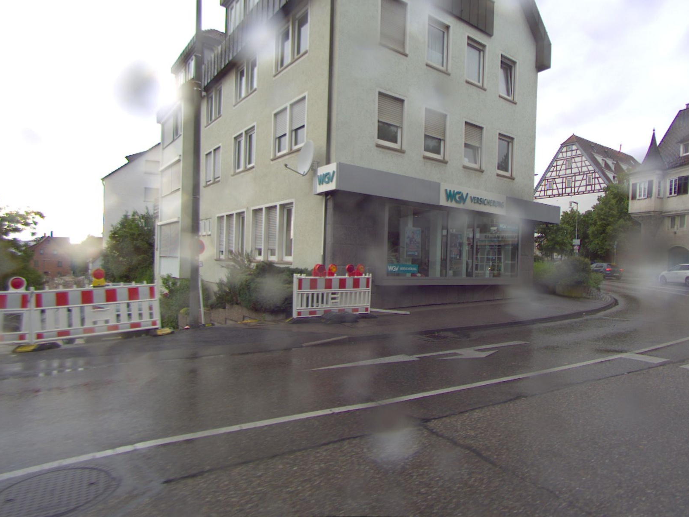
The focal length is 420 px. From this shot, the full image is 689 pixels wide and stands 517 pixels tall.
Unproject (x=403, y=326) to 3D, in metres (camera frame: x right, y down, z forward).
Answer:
(1.35, 1.49, 9.54)

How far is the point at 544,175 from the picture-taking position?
68.3m

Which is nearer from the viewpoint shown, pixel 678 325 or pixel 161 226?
pixel 678 325

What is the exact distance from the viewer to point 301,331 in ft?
33.2

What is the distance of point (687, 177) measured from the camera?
3359 centimetres

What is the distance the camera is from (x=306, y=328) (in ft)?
33.1

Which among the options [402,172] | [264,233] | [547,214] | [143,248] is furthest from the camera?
[143,248]

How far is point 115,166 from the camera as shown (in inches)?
1693

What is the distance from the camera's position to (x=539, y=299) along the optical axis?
15.3 metres

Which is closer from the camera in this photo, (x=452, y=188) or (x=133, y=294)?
(x=133, y=294)

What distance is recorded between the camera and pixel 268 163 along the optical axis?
14.6 m

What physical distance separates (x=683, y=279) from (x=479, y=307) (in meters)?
23.7

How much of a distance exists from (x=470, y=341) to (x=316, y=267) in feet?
22.2

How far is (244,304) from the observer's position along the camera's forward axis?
12.1 metres

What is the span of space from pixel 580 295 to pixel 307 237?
12.5 meters

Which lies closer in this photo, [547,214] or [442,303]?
[442,303]

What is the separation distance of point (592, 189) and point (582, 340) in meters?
53.0

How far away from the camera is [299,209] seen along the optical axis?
1266 centimetres

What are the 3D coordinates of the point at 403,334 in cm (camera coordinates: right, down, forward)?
(129, 160, 924)

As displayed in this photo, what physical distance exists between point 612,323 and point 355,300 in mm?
6811

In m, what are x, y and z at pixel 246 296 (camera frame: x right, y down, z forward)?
(-2.58, 0.97, 11.32)

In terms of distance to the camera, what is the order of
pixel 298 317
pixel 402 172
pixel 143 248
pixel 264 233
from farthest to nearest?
pixel 143 248 → pixel 264 233 → pixel 402 172 → pixel 298 317

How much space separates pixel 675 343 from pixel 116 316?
11409 millimetres
